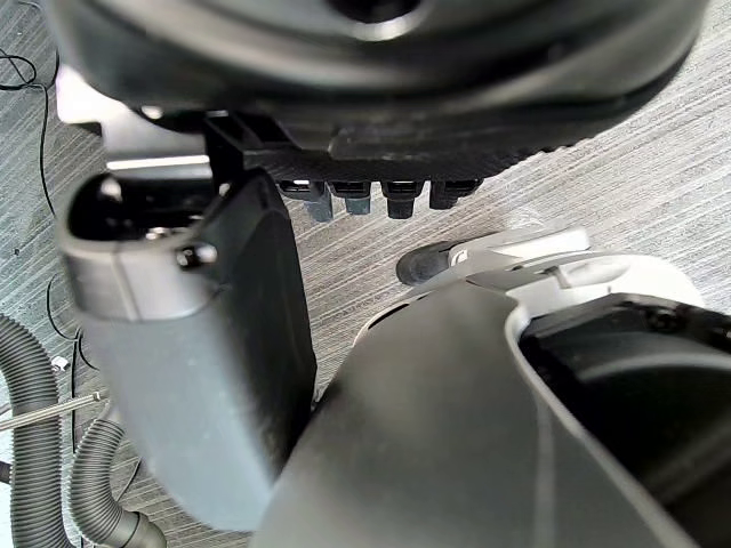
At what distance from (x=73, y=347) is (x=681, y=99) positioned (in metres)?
1.365

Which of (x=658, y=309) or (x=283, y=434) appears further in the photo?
(x=658, y=309)

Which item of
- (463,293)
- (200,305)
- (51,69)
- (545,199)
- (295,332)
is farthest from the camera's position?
(51,69)

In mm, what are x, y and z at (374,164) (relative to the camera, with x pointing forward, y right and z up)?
(76, 0, 25)

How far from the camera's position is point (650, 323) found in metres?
0.086

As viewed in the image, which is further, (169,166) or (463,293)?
(463,293)

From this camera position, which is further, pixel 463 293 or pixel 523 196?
pixel 523 196

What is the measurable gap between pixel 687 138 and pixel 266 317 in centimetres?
69.2

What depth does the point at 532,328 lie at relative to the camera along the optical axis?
94 millimetres

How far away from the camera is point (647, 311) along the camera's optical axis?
0.091 m

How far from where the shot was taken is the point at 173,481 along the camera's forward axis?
0.066 meters

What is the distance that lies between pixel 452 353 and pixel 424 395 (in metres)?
0.015

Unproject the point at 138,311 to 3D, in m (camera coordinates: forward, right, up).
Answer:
(0.049, -0.033, -0.004)

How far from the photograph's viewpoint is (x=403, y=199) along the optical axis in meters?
0.123

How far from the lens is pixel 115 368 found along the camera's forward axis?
55 mm

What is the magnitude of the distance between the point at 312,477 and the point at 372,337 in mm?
47

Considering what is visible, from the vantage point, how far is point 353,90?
0.154ft

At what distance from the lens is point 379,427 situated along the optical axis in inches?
2.73

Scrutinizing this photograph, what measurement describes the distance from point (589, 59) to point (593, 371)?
61mm

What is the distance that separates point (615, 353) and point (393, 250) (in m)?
0.564

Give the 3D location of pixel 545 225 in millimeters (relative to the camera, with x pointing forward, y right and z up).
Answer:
(560, 281, 89)

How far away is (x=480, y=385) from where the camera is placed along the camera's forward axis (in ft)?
0.236

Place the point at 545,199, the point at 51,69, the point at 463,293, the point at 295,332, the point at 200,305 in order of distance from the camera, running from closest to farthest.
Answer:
1. the point at 200,305
2. the point at 295,332
3. the point at 463,293
4. the point at 545,199
5. the point at 51,69
